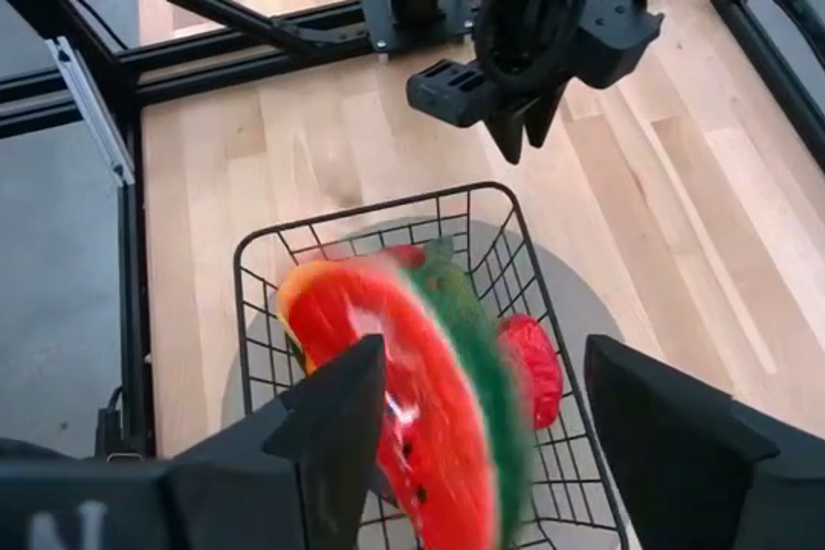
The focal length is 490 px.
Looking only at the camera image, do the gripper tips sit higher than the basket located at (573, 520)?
Yes

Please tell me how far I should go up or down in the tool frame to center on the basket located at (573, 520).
Down: 0.285 m

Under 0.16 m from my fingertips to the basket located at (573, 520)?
No

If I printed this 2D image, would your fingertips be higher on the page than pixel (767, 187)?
No

